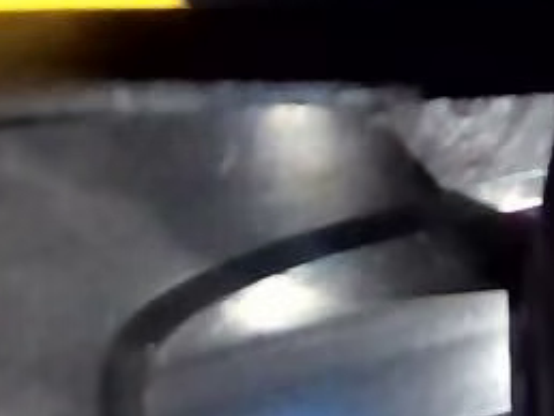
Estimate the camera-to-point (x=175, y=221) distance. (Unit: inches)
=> 3.3 inches.
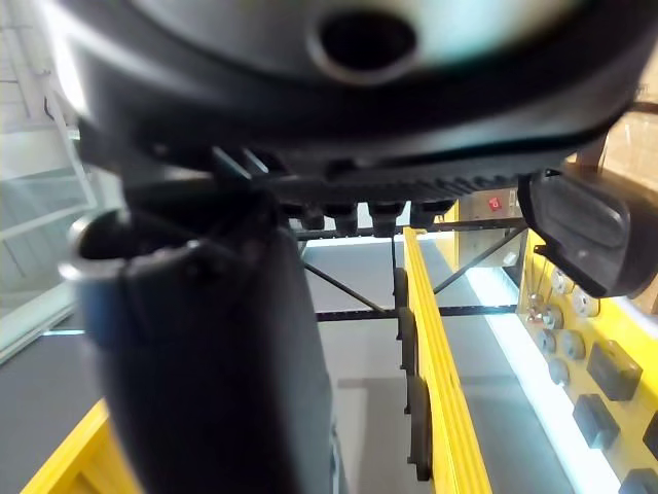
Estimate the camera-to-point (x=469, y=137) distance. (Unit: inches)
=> 2.1 inches.
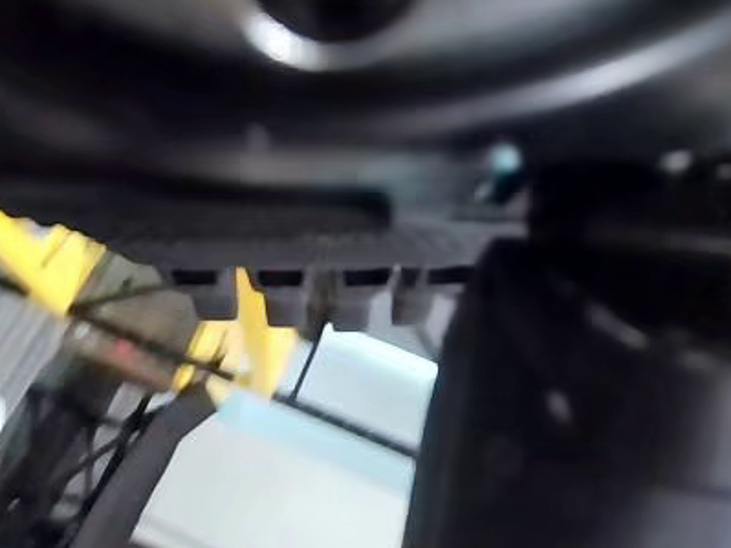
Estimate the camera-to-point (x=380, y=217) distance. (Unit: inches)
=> 2.4 inches.
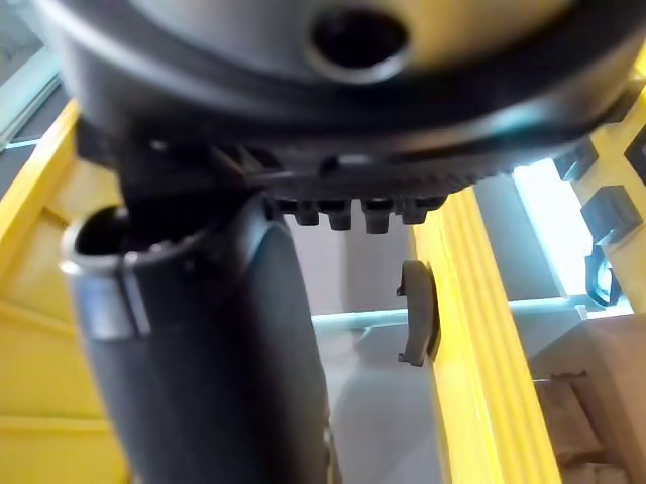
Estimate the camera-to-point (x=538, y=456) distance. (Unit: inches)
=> 4.4 inches.
